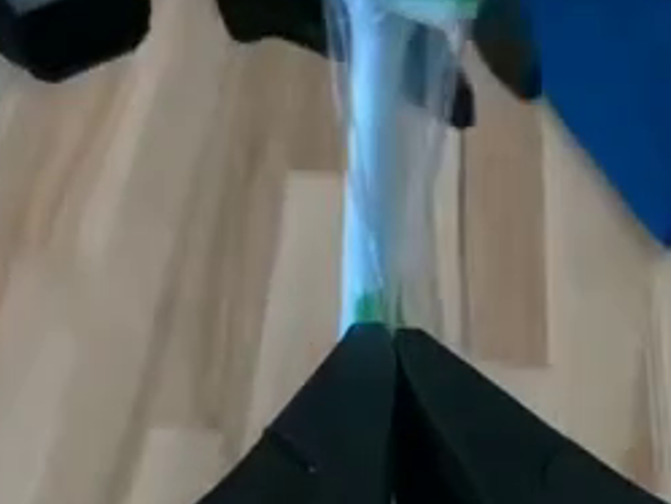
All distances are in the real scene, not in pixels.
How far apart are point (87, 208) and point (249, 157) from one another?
0.299 feet

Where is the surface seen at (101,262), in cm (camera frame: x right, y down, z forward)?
(-12.1, 0.5, 44.6)

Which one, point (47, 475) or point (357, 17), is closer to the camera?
point (357, 17)

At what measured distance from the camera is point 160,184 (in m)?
0.471

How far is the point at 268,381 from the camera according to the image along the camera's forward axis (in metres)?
0.408

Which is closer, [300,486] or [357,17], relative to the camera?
[300,486]

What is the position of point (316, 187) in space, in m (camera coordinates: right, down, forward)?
(-0.011, -0.035, 0.465)

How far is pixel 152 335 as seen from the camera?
42.2cm

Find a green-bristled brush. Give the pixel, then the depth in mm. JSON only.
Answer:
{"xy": [384, 60], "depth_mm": 110}

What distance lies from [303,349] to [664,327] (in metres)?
0.170

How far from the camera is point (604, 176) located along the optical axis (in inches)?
18.12

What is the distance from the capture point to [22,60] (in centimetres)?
21.9

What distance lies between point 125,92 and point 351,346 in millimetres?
439

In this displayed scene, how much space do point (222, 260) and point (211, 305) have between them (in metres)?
0.027

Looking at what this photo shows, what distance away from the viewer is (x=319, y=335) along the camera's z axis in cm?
41.9

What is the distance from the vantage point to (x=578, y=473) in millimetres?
70

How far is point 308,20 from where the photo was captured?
0.645 feet
